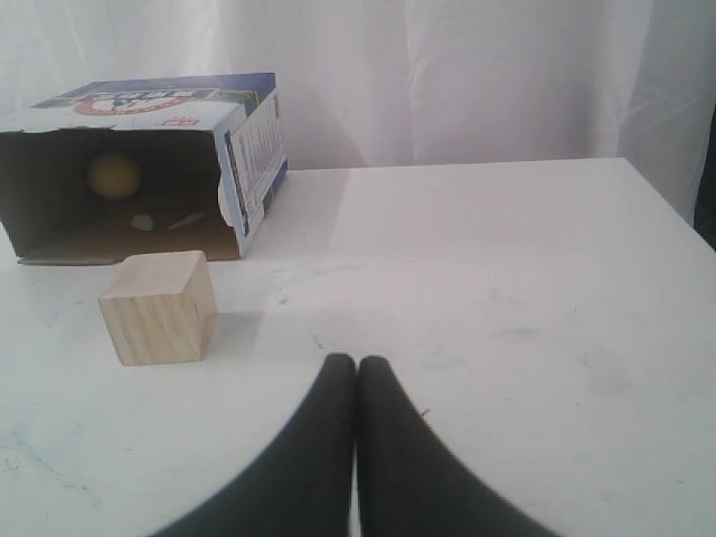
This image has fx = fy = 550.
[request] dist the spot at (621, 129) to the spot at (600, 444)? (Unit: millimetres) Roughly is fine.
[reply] Straight line: 440 mm.
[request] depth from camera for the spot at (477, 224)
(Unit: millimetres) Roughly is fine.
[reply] 512 mm, roughly.
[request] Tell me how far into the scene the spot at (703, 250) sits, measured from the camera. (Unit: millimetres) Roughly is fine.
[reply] 442 mm.
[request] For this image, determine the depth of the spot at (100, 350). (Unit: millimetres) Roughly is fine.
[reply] It's about 418 mm away.
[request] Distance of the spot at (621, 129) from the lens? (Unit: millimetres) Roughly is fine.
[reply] It's about 636 mm away.
